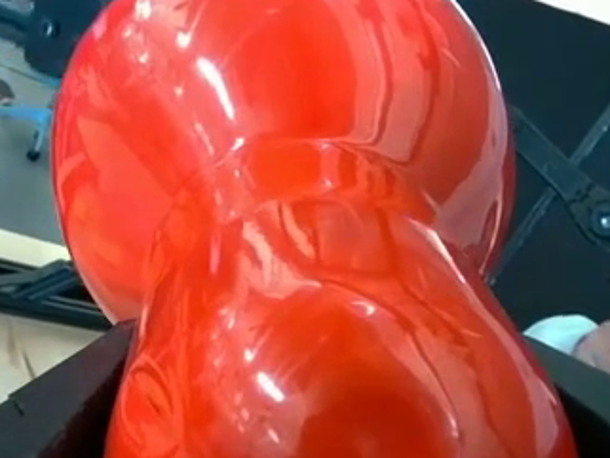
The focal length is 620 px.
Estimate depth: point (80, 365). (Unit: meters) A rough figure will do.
0.08 meters.
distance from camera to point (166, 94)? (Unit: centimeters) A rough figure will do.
10 centimeters.
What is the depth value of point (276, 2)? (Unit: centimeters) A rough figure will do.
10 centimeters.
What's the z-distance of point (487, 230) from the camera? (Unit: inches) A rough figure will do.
4 inches.
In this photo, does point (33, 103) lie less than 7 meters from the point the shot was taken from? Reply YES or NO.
YES.
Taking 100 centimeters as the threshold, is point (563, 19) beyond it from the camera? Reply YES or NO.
YES.
